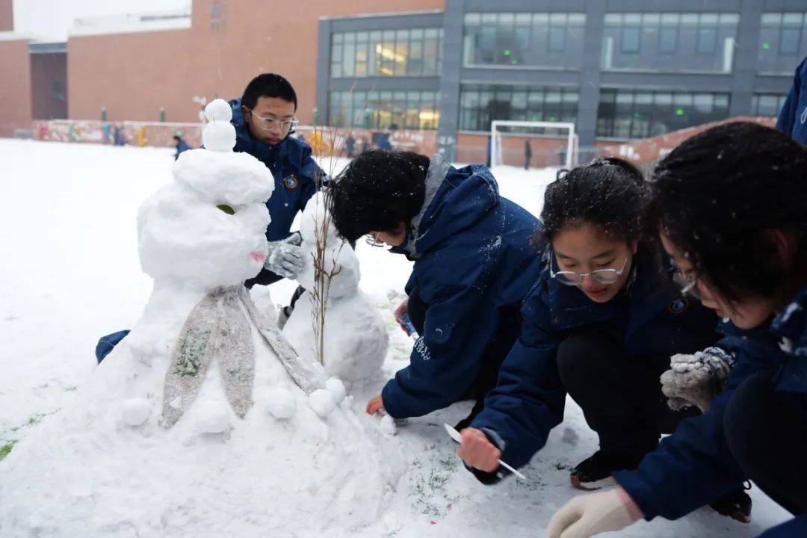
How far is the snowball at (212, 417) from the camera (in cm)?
161.5
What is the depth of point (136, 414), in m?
1.61
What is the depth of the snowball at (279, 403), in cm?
171.1
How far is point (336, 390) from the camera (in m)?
1.93
